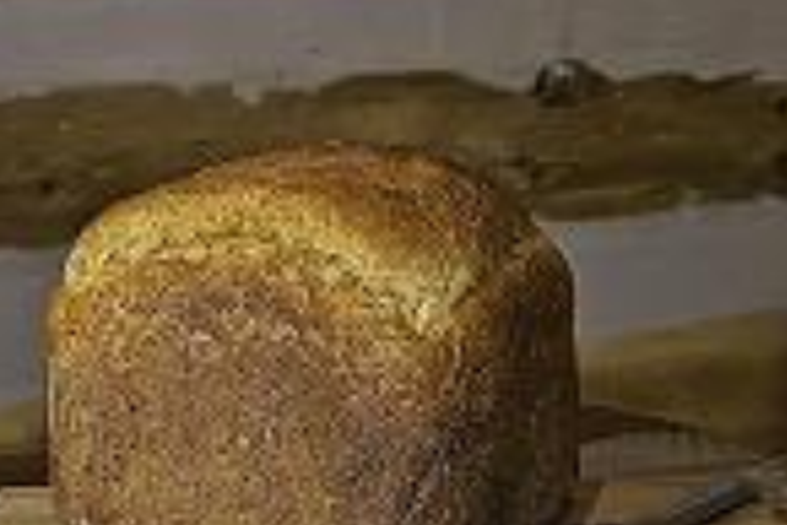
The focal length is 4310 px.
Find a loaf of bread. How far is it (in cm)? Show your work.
Pixel: (313, 375)
Opposite edges: (50, 385), (575, 365)
Span in pixels = √((575 - 50)² + (385 - 365)²) = 525 px
Real span ≈ 18.0 cm
Distance = focal length · real span / span in pixels = 4310 · 18.0 / 525 = 147.8 cm
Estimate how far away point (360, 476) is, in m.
1.460
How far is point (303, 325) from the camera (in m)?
1.465
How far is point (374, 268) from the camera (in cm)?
146.0
